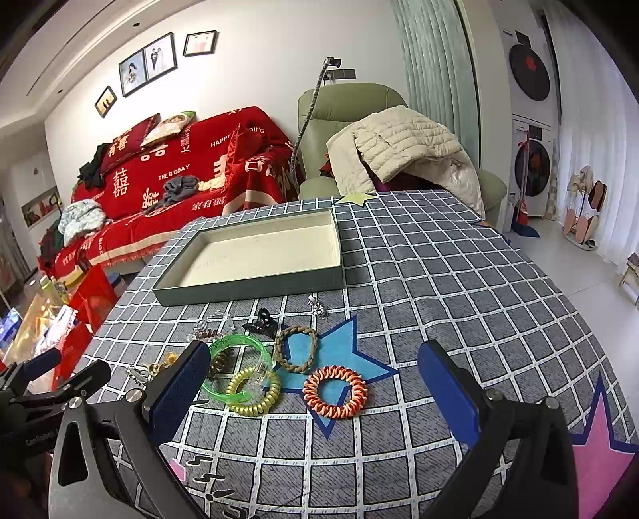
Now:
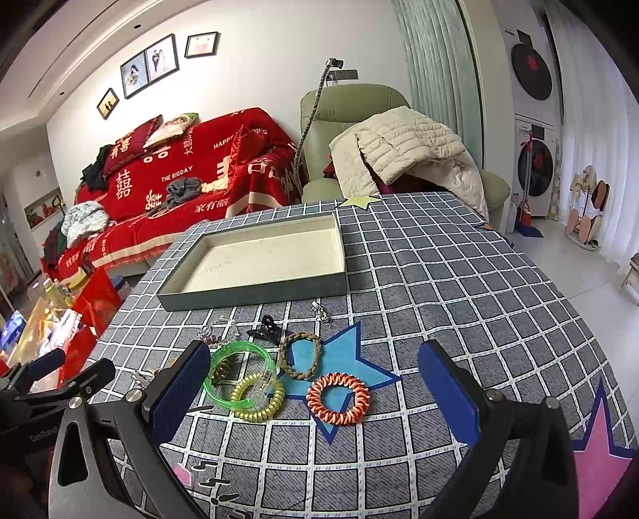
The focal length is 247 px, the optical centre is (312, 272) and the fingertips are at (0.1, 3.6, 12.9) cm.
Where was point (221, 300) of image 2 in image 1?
[217, 294]
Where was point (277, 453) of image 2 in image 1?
[273, 447]
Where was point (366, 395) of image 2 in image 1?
[363, 388]
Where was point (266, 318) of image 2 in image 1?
[263, 312]
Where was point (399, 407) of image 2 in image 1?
[397, 401]
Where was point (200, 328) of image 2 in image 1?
[196, 322]
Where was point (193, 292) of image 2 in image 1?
[189, 286]
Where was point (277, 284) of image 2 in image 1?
[273, 277]
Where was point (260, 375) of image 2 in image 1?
[256, 368]
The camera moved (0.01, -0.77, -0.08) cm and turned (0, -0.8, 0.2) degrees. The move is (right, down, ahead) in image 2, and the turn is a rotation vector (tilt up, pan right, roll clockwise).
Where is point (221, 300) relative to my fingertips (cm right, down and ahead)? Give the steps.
Same point in image 1: (217, 294)
Lens distortion: small
With the camera's turn undone = (217, 294) rotated by (0, 0.8, -0.2) degrees = (221, 294)
Disparity in y = 294 - 300 = -6 px, too small to triangulate
Depth ~ 32.6 cm
Right of the camera ~ -12.8 cm
Down from the camera ~ 3.8 cm
From the fingertips = (right, down, depth) - fingertips = (-12.8, 3.8, 32.6) - (0.1, 3.6, 12.9) = (-12.9, 0.2, 19.7) cm
If I closed now, would that point be between the fingertips? no
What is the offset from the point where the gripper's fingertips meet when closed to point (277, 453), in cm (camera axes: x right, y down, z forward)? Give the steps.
Same point in image 1: (273, 447)
Lens distortion: too large to triangulate
Depth ~ 16.4 cm
Right of the camera ~ -3.0 cm
Down from the camera ~ 15.1 cm
From the fingertips = (right, down, depth) - fingertips = (-3.0, 15.1, 16.4) - (0.1, 3.6, 12.9) = (-3.1, 11.5, 3.5) cm
If I closed now, would that point be between the fingertips? no
